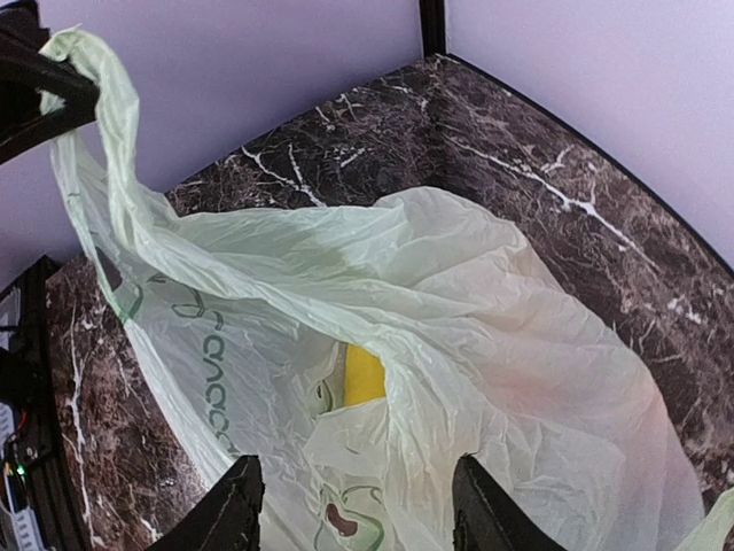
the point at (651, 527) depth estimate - 201 mm
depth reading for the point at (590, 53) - 357 mm
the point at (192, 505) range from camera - 277 mm
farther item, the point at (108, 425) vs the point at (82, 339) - the point at (82, 339)
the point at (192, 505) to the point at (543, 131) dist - 552 mm
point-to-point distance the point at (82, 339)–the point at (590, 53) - 691 mm
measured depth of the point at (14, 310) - 428 mm
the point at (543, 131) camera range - 431 mm
